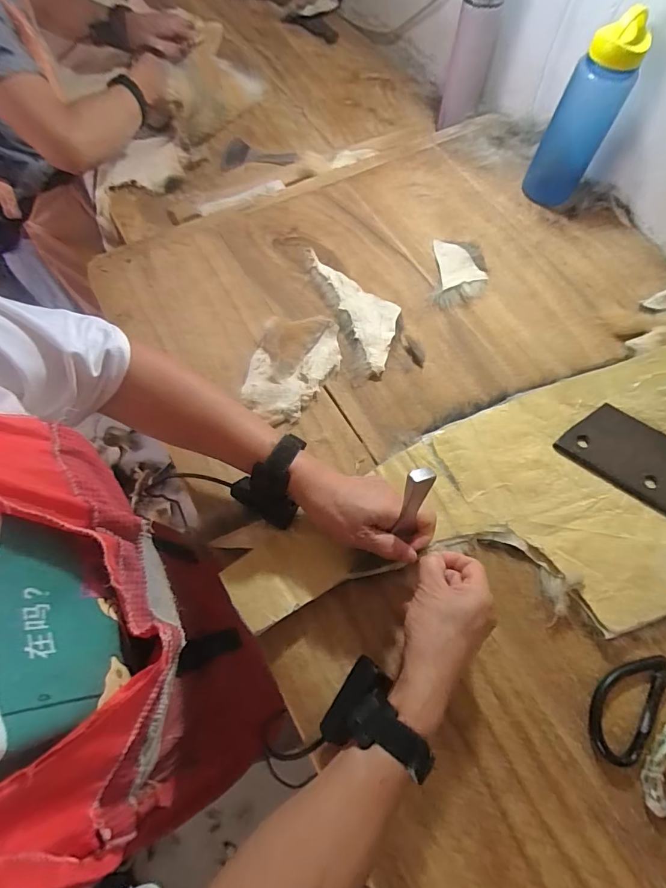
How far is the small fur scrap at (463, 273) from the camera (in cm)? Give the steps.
Opposite edges: (450, 242), (450, 307)
Physical size ~ 9.4 cm
Size in the image = 307 - 242 = 65 px
Focal length ~ 440 px
Depth = focal length * physical size / size in the image = 440 * 9.4 / 65 = 63.6 cm
